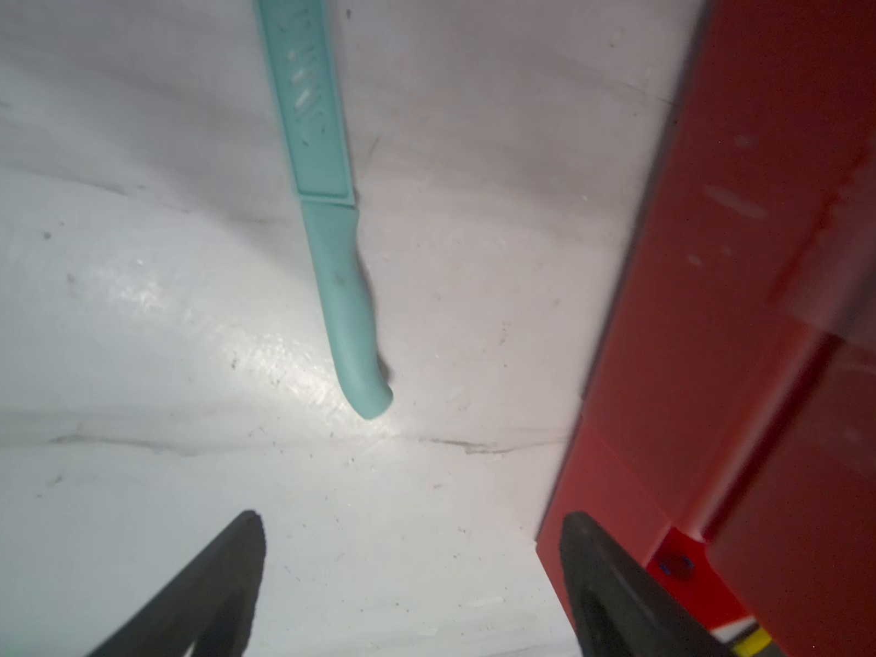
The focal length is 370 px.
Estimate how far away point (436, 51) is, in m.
0.115
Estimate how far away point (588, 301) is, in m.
0.174
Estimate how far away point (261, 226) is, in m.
0.125
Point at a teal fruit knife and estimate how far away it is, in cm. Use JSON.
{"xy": [292, 21], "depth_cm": 10.2}
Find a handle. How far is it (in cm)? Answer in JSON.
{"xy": [329, 220], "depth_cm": 12.4}
